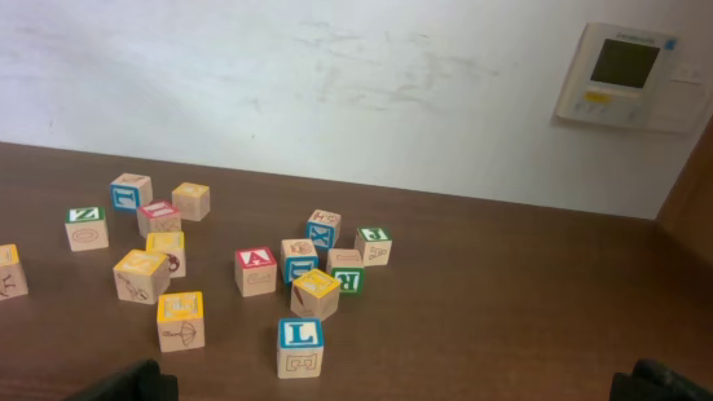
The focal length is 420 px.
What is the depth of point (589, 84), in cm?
60.4
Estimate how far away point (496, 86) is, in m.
0.594
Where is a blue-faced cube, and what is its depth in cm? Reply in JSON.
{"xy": [324, 221], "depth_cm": 45.1}
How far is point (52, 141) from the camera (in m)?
0.582
